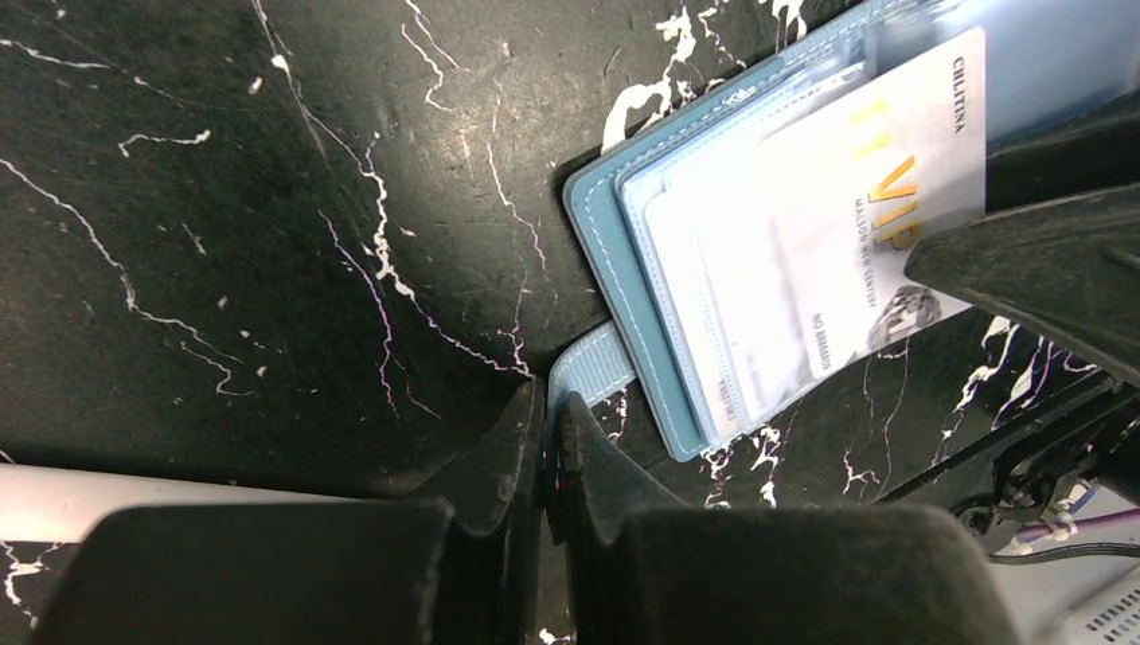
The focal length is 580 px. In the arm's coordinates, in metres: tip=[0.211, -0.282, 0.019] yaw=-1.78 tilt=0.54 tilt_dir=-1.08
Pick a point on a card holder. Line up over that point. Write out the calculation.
Card holder: pixel (889, 30)
Where the gripper would land: (546, 391)
Offset right in the image ~ 0.082 m
Offset up in the image ~ 0.083 m
Image right, in the arm's axes = (cos(yaw), sin(yaw)) = (cos(-1.78), sin(-1.78)) = (-0.208, -0.978)
Image up, in the arm's axes = (-sin(yaw), cos(yaw)) = (0.978, -0.208)
Move = offset right * image right + offset up * image up = 0.082 * (-0.208, -0.978) + 0.083 * (0.978, -0.208) = (0.064, -0.097) m
New position = tip + move = (0.211, -0.282) + (0.064, -0.097) = (0.275, -0.379) m
Length of the move = sqrt(0.064**2 + (-0.097)**2) = 0.116 m
Lined up before moving (within 0.02 m)? 0.116 >= 0.02, so no
